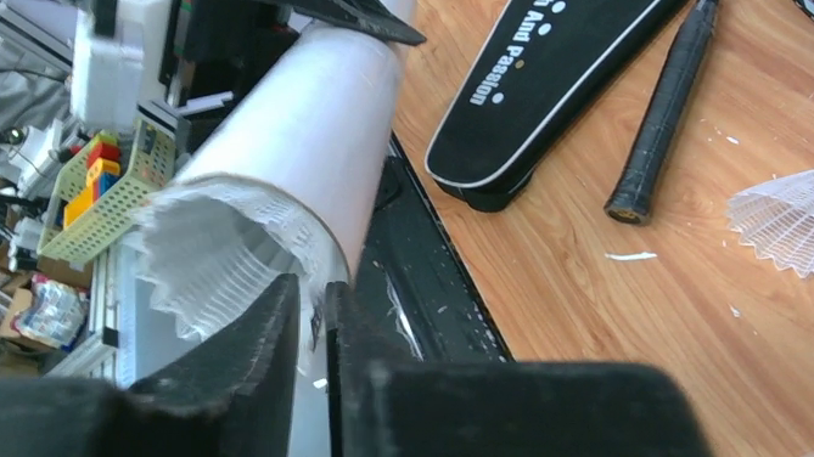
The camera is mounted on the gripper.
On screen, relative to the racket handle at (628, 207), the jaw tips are lower.
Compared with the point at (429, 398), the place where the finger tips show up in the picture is higher.
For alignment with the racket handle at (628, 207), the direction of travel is right.
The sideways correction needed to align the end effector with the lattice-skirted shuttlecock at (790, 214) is 26.0 centimetres to the right.
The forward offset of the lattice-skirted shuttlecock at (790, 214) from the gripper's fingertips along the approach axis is 10.6 centimetres.
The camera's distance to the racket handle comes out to 36.6 centimetres.
